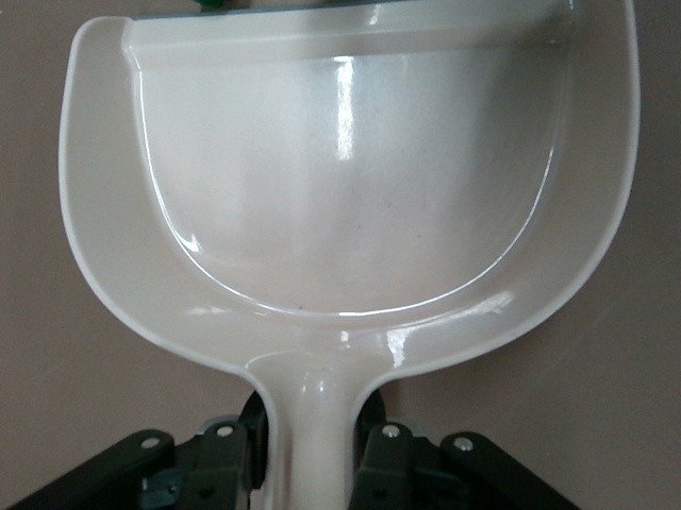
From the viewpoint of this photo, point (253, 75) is 208 millimeters away.
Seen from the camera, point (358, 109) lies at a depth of 203 millimeters.
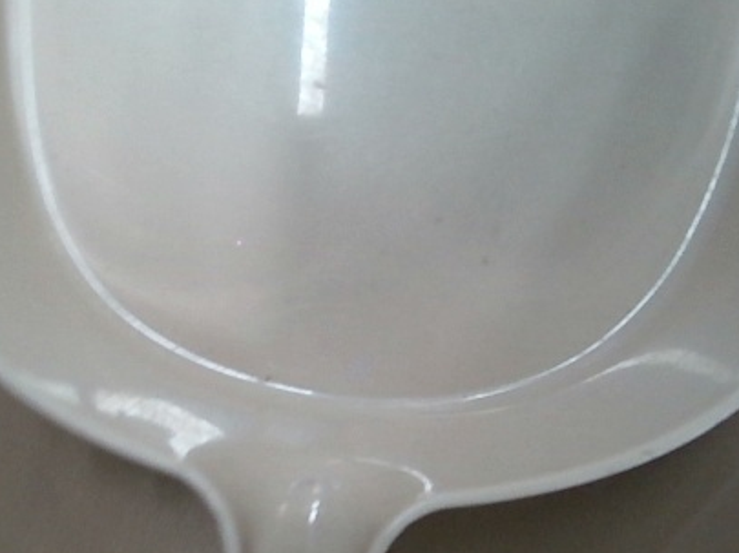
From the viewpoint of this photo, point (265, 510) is 173 millimeters away.
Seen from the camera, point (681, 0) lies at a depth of 213 millimeters.
